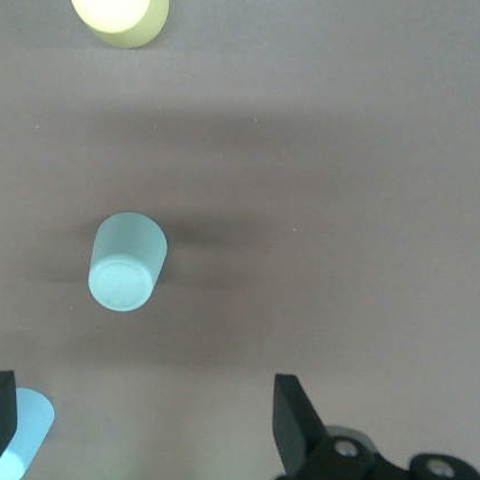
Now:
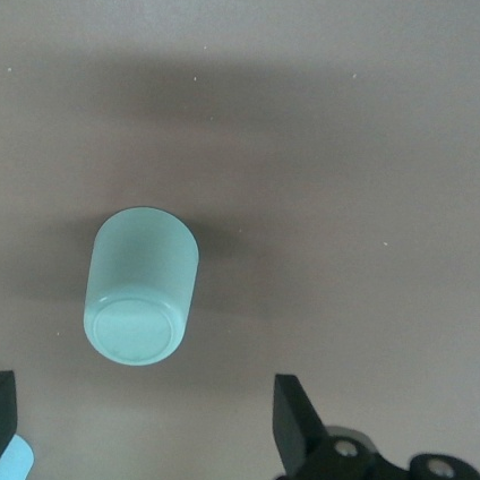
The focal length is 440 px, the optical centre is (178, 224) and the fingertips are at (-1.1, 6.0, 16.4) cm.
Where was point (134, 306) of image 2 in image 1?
[120, 268]
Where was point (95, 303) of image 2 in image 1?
[95, 268]
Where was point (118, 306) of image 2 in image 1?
[109, 268]
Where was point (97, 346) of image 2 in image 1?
[98, 298]
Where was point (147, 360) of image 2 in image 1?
[130, 306]
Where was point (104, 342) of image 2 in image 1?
[102, 295]
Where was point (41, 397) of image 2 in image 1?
[59, 361]
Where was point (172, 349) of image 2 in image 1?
[146, 298]
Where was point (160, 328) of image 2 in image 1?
[137, 283]
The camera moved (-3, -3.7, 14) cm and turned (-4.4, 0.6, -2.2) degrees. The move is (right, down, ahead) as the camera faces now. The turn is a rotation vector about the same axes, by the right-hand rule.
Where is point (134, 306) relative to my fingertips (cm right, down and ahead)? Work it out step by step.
Same point in image 1: (120, 268)
Lens distortion: small
With the camera's turn undone = (120, 268) rotated by (4.4, -0.6, 2.2) degrees = (115, 232)
Parallax in y = 232 − 306 = -74 px
Pixels from centre = 232 − 224 = 8 px
Depth = (focal length × move down − pixels from centre × move ahead) ÷ parallax = (440 × (-3.7) − 8 × 14) ÷ (-74) = (-1628 − 112) ÷ (-74) = -1740 ÷ (-74) = 23.5 cm
Right of the camera = (x − centre x) × depth ÷ focal length = (134 − 178) × 23.5 ÷ 440 = -2.4 cm
Down from the camera = (y − centre y) × depth ÷ focal length = (306 − 224) × 23.5 ÷ 440 = 4.4 cm
From the fingertips = (right, down, depth) − fingertips = (-2.4, 4.4, 23.5) − (-1.1, 6.0, 16.4) = (-1.3, -1.6, 7.1) cm
Between the fingers? no
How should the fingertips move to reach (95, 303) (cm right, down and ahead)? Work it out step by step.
Same point in image 1: (95, 268)
Lens distortion: small
With the camera's turn undone = (95, 268) rotated by (4.4, -0.6, 2.2) degrees = (90, 231)
Parallax in y = 231 − 303 = -72 px
Pixels from centre = 231 − 224 = 7 px
Depth = (focal length × move down − pixels from centre × move ahead) ÷ parallax = (440 × (-3.7) − 7 × 14) ÷ (-72) = (-1628 − 98) ÷ (-72) = -1726 ÷ (-72) = 24.0 cm
Right of the camera = (x − centre x) × depth ÷ focal length = (95 − 178) × 24.0 ÷ 440 = -4.5 cm
Down from the camera = (y − centre y) × depth ÷ focal length = (303 − 224) × 24.0 ÷ 440 = 4.3 cm
From the fingertips = (right, down, depth) − fingertips = (-4.5, 4.3, 24.0) − (-1.1, 6.0, 16.4) = (-3.4, -1.7, 7.6) cm
Between the fingers? no
